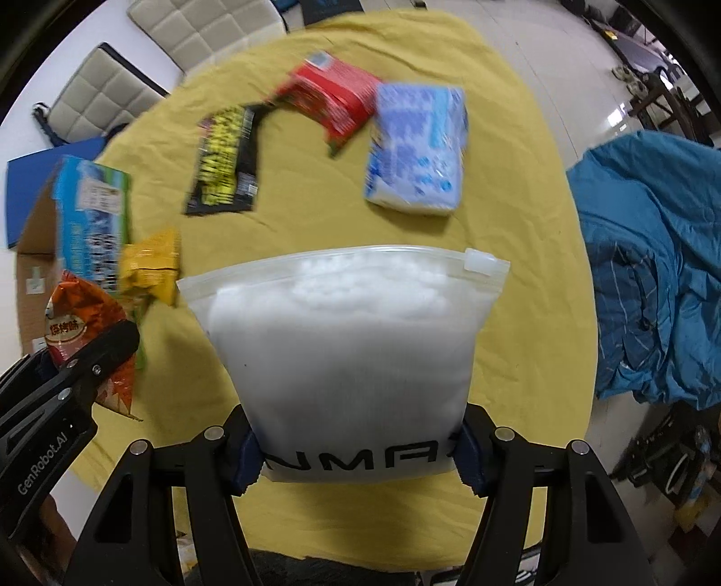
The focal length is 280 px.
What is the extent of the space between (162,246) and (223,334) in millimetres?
235

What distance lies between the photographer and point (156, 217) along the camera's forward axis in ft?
0.831

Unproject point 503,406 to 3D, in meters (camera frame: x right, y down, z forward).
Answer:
(0.121, 0.082, 0.196)

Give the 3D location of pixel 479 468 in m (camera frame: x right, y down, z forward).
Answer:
(0.036, 0.048, 0.066)

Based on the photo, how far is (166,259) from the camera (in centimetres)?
23.0

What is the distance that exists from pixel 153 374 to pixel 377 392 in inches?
12.51

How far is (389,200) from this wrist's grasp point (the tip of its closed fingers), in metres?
0.130

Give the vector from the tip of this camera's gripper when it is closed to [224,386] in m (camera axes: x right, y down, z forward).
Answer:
(-0.132, 0.042, 0.115)

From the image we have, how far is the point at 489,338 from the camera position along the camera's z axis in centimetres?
19.4

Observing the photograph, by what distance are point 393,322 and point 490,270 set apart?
34 millimetres

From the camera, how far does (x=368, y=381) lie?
76mm

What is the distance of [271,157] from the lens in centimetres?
22.6

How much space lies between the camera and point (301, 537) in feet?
0.800

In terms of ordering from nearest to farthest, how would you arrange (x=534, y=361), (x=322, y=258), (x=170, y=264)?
(x=322, y=258), (x=534, y=361), (x=170, y=264)

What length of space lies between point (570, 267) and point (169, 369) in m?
0.413

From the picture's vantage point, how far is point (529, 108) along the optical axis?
176 mm

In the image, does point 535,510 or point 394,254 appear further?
point 535,510

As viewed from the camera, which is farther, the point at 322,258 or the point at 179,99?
the point at 179,99

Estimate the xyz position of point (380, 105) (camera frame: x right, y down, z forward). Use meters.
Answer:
(0.017, -0.154, 0.173)

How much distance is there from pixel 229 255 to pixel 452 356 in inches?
8.96

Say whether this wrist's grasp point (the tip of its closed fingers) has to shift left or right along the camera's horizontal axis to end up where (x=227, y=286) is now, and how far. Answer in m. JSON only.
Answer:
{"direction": "left", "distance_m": 0.038}

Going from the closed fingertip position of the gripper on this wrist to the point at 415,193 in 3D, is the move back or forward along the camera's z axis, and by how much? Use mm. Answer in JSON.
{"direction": "forward", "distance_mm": 47}

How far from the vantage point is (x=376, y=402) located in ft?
0.257

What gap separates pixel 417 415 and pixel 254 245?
0.680 ft

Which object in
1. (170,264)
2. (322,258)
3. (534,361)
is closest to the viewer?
(322,258)

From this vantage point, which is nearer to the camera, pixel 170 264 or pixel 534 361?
pixel 534 361

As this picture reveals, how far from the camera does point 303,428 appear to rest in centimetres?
8.1
